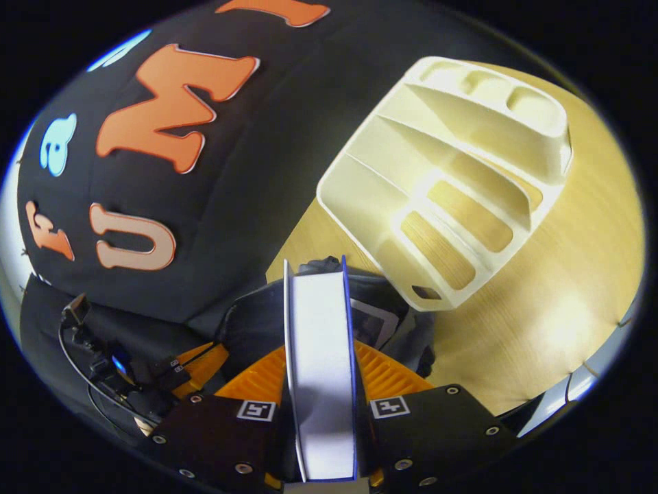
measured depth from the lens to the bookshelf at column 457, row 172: 316 mm
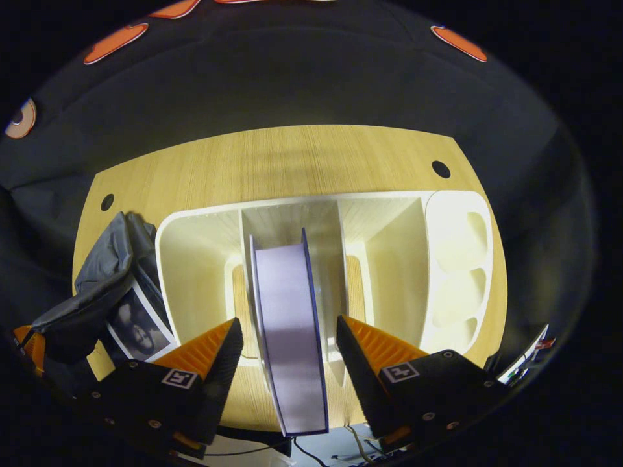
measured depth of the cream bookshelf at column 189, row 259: 213 mm
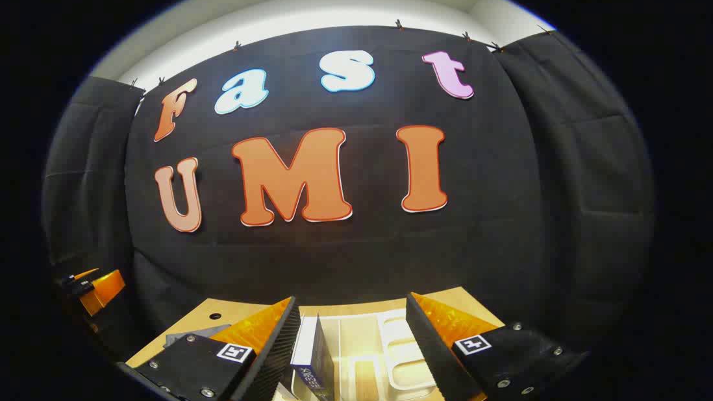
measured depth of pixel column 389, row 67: 555 mm
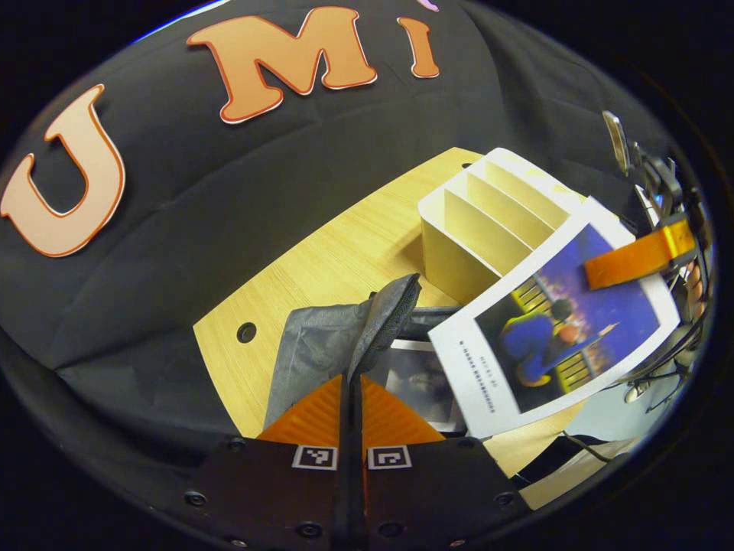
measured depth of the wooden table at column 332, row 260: 592 mm
